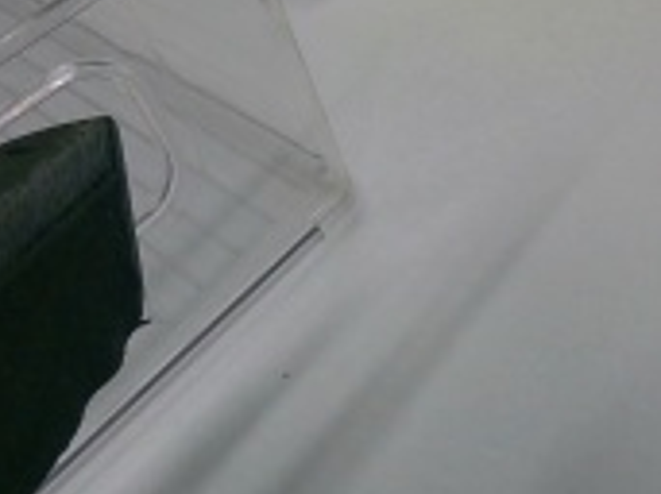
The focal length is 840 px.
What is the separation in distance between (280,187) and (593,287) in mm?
75

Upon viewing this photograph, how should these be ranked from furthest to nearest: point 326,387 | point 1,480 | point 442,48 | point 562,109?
1. point 442,48
2. point 562,109
3. point 326,387
4. point 1,480

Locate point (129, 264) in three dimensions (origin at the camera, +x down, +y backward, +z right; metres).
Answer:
(0.002, -0.094, -0.021)

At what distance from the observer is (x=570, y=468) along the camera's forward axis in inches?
5.51

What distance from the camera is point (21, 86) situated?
0.124 meters

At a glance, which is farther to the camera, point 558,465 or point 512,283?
point 512,283

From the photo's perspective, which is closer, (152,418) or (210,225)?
(152,418)

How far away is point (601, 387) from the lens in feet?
0.481

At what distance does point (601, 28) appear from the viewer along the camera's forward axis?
20.6 cm

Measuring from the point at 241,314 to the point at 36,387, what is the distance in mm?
103

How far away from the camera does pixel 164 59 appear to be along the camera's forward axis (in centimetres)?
13.8

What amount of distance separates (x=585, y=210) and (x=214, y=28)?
0.276ft

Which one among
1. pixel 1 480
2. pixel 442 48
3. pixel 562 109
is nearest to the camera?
pixel 1 480

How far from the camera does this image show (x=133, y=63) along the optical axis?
134 millimetres

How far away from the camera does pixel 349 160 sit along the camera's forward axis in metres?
0.202

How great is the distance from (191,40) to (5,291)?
0.074m

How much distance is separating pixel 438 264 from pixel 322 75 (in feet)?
0.243

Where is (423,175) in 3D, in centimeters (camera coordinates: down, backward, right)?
(-1.7, -19.2, 2.2)

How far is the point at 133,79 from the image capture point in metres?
0.137

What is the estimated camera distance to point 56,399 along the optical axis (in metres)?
0.082

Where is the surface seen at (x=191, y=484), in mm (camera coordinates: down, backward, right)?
(43, -161, -24)

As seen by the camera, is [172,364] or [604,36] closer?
[172,364]

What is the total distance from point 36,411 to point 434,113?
0.468 ft
